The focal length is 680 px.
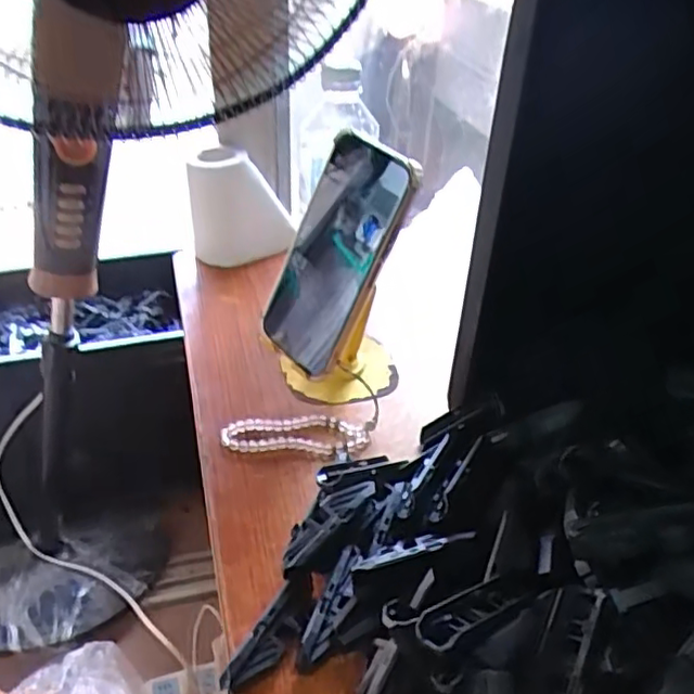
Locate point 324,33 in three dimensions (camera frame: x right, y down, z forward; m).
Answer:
(-0.019, -0.273, 0.589)

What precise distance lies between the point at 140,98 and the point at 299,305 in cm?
23.1

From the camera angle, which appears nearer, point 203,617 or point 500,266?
point 500,266

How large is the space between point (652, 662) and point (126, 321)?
3.792 feet

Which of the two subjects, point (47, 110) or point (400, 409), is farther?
point (47, 110)

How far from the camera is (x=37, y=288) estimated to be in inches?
29.54

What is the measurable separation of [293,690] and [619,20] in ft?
1.34

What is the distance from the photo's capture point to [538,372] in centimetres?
56.7

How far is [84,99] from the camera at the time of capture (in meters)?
0.60

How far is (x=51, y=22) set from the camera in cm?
51.8

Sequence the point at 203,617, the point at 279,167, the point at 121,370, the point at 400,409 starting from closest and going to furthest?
the point at 400,409 → the point at 279,167 → the point at 203,617 → the point at 121,370

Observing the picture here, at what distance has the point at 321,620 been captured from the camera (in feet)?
1.15

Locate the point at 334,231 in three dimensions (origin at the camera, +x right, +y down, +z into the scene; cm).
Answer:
(-0.9, -8.4, 49.2)

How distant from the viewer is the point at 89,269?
0.75 m

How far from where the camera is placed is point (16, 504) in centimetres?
104.5

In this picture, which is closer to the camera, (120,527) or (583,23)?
(583,23)

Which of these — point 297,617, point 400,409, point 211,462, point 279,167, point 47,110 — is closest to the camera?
point 297,617

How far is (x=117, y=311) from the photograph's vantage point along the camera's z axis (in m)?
1.30

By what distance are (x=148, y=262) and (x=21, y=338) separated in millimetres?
261

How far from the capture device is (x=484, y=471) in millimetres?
405

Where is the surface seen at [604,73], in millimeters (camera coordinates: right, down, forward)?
(159, -169, 418)

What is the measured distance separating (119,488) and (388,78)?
5.511 ft

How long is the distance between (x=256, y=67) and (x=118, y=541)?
0.80 meters
